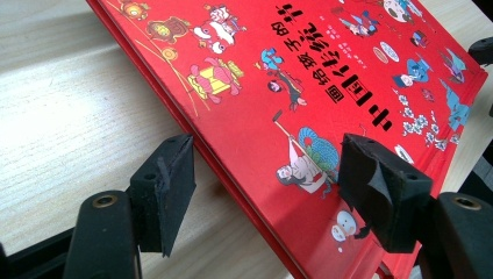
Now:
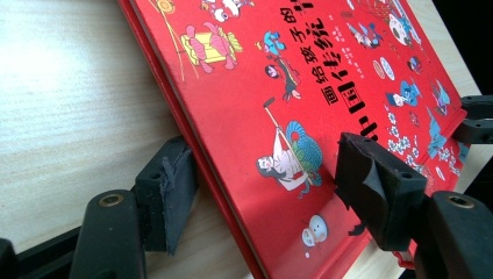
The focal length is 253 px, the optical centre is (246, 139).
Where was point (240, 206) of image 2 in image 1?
moved
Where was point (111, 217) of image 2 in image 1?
on the gripper
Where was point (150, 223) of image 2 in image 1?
on the gripper
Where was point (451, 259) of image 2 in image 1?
on the gripper
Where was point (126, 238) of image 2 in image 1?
on the gripper
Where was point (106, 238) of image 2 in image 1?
on the gripper
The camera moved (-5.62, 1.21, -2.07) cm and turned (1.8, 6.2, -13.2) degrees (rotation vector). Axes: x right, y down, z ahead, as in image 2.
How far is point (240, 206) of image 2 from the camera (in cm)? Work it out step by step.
In image 1: it moved, so can't triangulate
Depth ≈ 7.9 cm
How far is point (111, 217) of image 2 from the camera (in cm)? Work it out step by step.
In image 1: it moves with the camera, so can't triangulate
Depth ≈ 5.8 cm
